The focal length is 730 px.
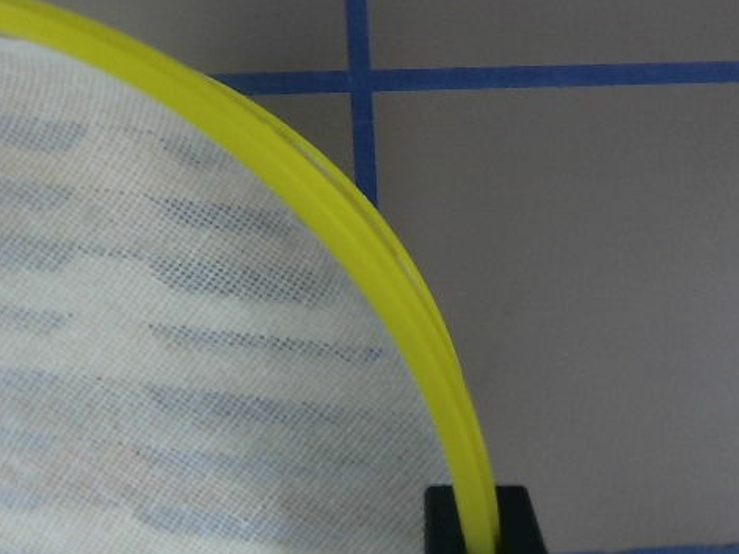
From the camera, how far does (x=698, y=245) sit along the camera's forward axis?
33.8 cm

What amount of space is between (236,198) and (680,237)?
254 mm

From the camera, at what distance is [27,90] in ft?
0.50

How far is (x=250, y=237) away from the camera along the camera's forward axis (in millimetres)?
157

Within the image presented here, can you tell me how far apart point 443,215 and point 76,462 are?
8.13 inches

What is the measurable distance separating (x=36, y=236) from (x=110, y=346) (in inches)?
1.14

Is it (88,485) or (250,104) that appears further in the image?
(88,485)

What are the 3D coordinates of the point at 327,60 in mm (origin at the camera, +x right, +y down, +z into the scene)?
(-19, -100, 333)

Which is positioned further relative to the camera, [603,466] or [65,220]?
[603,466]

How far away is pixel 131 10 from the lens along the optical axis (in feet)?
1.09

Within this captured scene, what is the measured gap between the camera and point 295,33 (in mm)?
332

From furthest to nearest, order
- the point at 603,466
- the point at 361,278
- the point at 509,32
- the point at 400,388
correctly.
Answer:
the point at 603,466, the point at 509,32, the point at 400,388, the point at 361,278

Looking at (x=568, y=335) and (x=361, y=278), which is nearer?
(x=361, y=278)

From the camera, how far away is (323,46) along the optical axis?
33.3 centimetres

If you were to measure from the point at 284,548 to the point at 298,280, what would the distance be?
61mm

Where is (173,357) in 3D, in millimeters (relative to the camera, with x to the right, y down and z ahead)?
(-43, 18, 166)

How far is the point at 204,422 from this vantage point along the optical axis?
167 millimetres

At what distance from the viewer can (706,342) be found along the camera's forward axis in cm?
34.3

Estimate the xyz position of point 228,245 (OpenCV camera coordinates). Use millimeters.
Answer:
(-30, -7, 158)

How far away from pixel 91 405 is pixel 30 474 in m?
0.02

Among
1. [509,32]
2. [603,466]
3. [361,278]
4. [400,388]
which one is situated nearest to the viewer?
[361,278]

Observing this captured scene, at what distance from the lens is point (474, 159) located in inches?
13.22

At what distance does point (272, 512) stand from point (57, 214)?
0.265 feet
